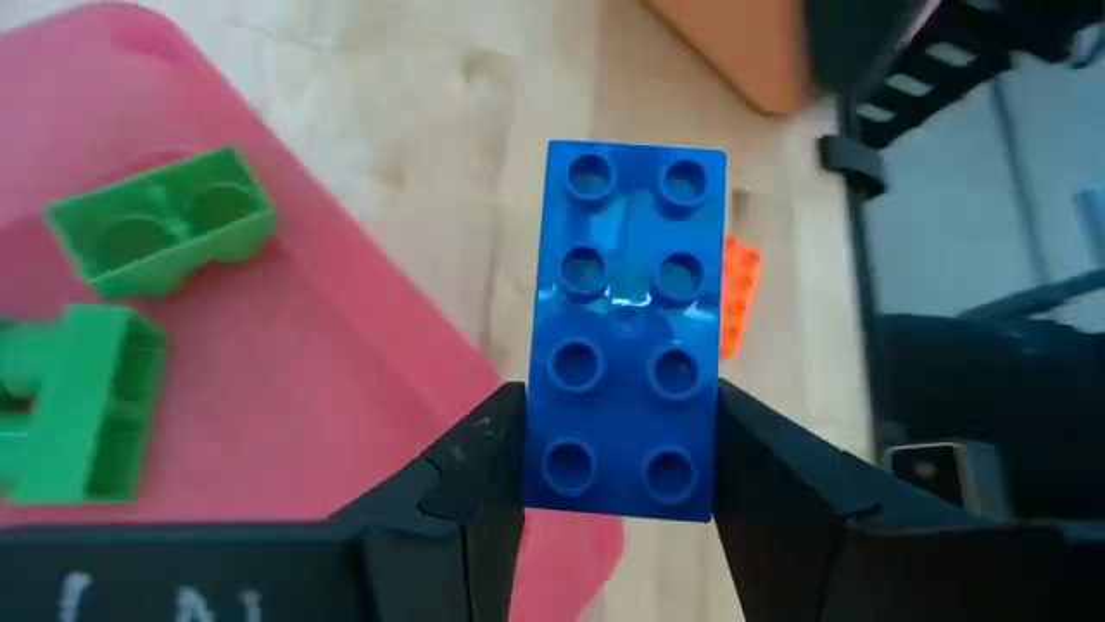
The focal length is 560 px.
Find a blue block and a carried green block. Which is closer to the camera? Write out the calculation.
Blue block: at (624, 353), depth ≈ 9.0 cm
Carried green block: at (82, 361), depth ≈ 17.7 cm
Comparison: 9.0 < 17.7
Closer to the camera: blue block
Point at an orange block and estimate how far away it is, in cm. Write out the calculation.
Pixel: (743, 256)
Opposite edges: (736, 352), (743, 243)
Apparent size = √((743 - 736)² + (352 - 243)²) = 109 px
True size ≈ 6.0 cm
Depth = focal length × true size / apparent size = 560 × 6.0 / 109 = 30.8 cm
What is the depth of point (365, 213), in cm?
26.0
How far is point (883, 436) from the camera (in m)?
0.318
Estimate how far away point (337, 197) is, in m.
0.258
